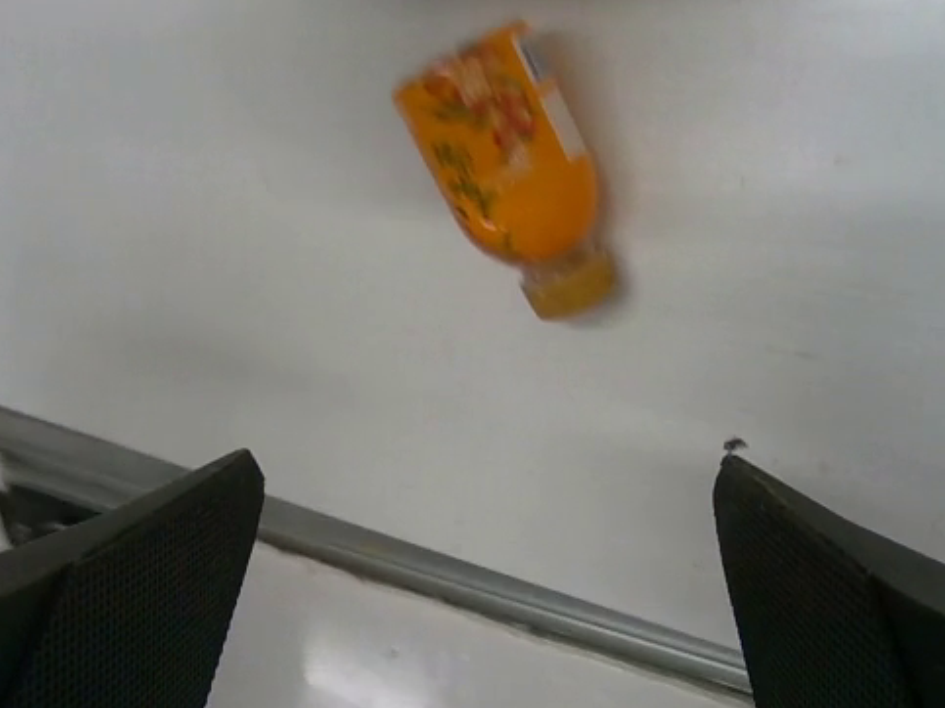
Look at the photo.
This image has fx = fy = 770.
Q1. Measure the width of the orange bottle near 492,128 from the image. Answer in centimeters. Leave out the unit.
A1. 5.8

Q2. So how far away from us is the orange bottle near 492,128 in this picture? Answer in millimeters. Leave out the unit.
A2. 296

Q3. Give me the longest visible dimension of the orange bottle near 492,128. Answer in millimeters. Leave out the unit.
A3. 119

